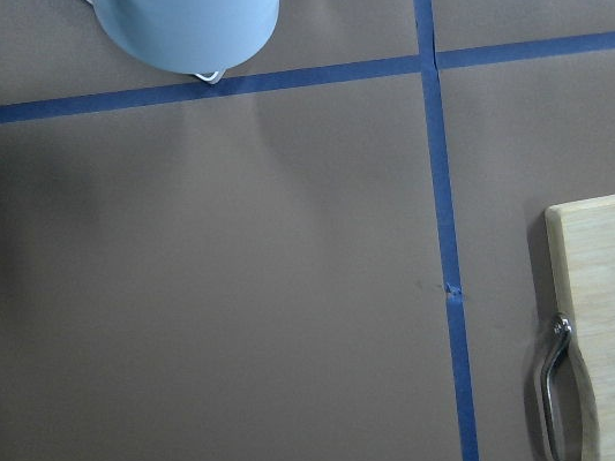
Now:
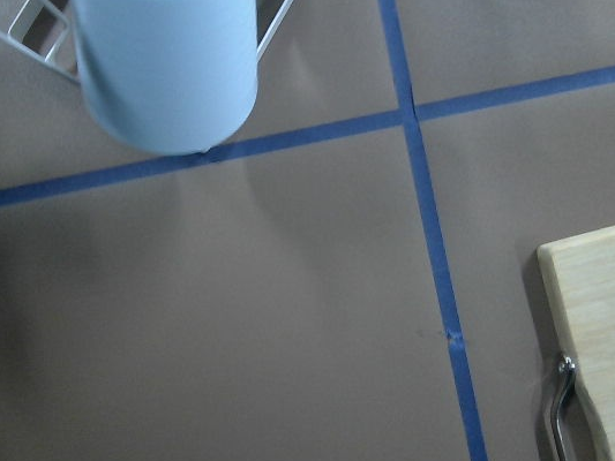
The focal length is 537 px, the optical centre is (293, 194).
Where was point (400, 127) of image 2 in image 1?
[419, 74]
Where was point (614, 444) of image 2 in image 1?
[601, 406]
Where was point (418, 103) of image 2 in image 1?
[439, 50]
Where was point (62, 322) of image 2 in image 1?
[56, 248]
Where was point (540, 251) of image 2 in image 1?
[549, 212]
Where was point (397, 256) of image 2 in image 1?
[403, 206]
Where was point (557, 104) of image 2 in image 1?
[582, 63]
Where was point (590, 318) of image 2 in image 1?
[591, 282]
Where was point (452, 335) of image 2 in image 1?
[451, 289]
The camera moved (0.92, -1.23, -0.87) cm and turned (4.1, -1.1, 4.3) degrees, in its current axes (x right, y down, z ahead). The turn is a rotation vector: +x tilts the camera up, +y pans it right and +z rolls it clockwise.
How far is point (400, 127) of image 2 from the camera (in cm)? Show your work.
In image 1: (419, 74)
Lens distortion: small
With the camera's turn undone = (419, 74) rotated by (-4.1, 1.1, -4.3) degrees = (420, 104)
Disparity in y = 104 − 127 = -23 px
Pixels from centre = 104 − 194 = -90 px
Depth = (focal length × move down − pixels from centre × move ahead) ÷ disparity = (537 × (-1.23) − (-90) × (-0.87)) ÷ (-23) = (-660.51 − 78.3) ÷ (-23) = -738.81 ÷ (-23) = 32.1 cm
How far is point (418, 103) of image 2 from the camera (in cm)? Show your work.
In image 1: (439, 50)
Lens distortion: small
With the camera's turn undone = (439, 50) rotated by (-4.1, 1.1, -4.3) degrees = (438, 79)
Disparity in y = 79 − 103 = -24 px
Pixels from centre = 79 − 194 = -115 px
Depth = (focal length × move down − pixels from centre × move ahead) ÷ disparity = (537 × (-1.23) − (-115) × (-0.87)) ÷ (-24) = (-660.51 − 100.05) ÷ (-24) = -760.56 ÷ (-24) = 31.7 cm
